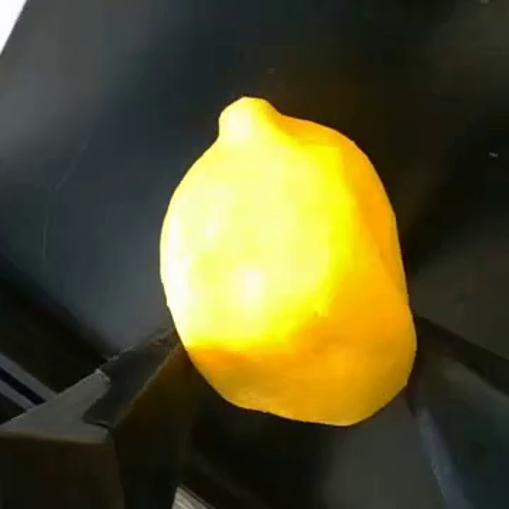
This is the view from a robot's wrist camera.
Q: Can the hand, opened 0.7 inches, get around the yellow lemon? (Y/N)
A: N.
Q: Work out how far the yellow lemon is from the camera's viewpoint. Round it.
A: Approximately 3 inches.
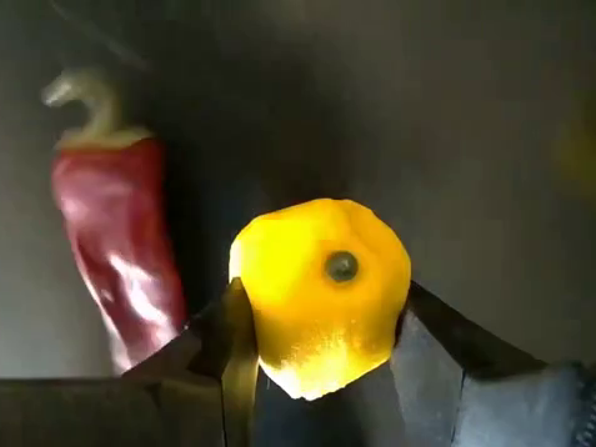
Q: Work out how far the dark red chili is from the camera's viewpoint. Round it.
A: Approximately 5 inches.
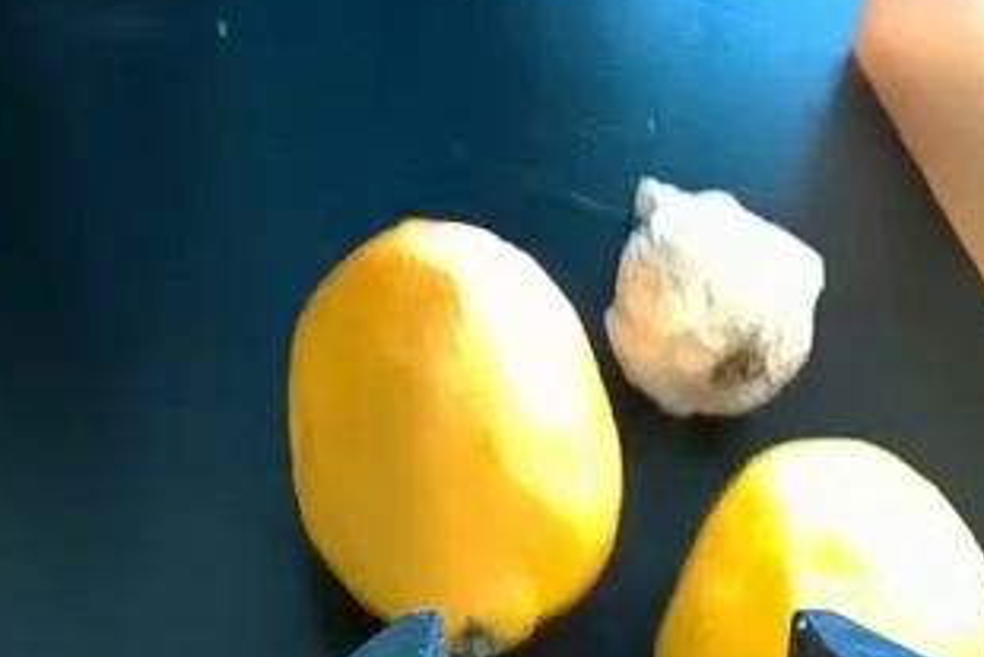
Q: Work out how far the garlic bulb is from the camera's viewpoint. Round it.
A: Approximately 7 inches.
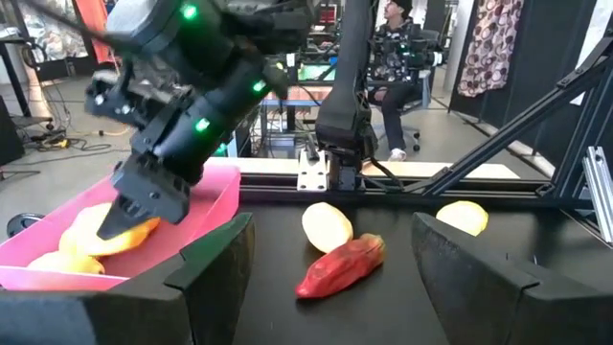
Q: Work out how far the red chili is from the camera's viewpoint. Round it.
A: Approximately 13 inches.
